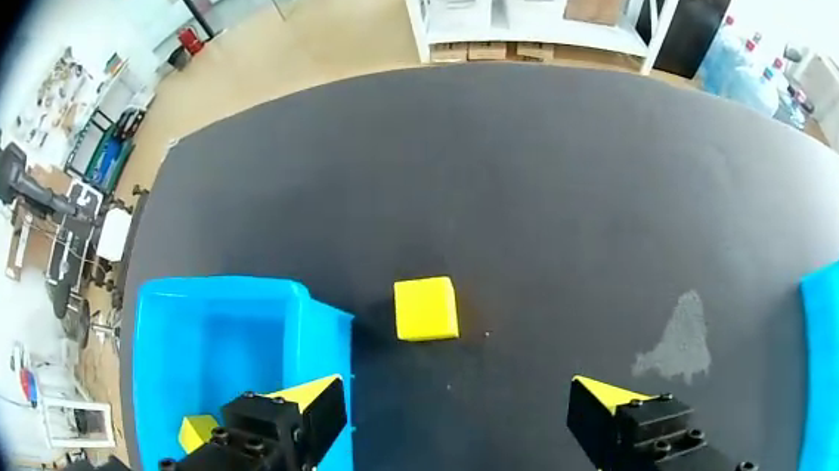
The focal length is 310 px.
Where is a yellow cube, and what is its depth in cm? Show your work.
Position in the image: (427, 313)
Opposite edges: (422, 280), (428, 339)
Size in the image = sqrt((428 - 422)^2 + (339 - 280)^2) = 59 px
Real size: about 3.1 cm
Distance = focal length * real size / size in the image = 310 * 3.1 / 59 = 16.3 cm
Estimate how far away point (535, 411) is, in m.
0.164
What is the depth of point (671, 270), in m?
0.178
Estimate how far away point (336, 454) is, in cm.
14.0
